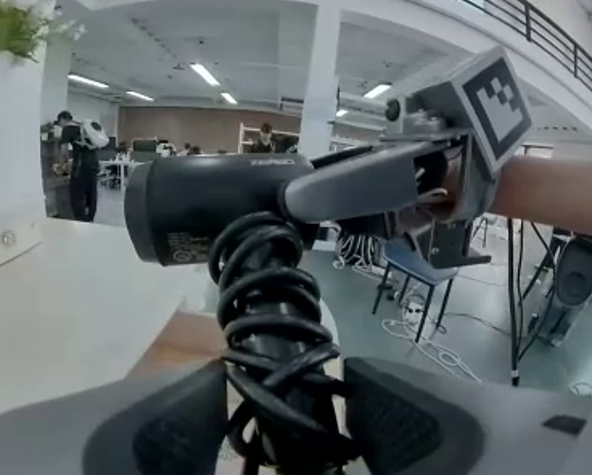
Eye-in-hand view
Q1. Check whether the point at x=176, y=34 lies at a greater depth than the point at x=208, y=404.
A1. Yes.

Q2. Tell me the distance from the viewpoint to the point at x=267, y=390. (Unit: feet)
A2. 0.3ft.

Q3. Has the point at x=441, y=348 got more than 9ft of space between it and the camera?
A3. No.

Q4. From where this photo was taken, how far away is the point at x=364, y=351 in feet?
A4. 4.2ft.

Q5. Give me the depth of the point at x=274, y=49. (Unit: feet)
A5. 9.1ft.

Q6. How far away from the viewer does the point at x=365, y=321 sit in feet?
A6. 5.0ft.

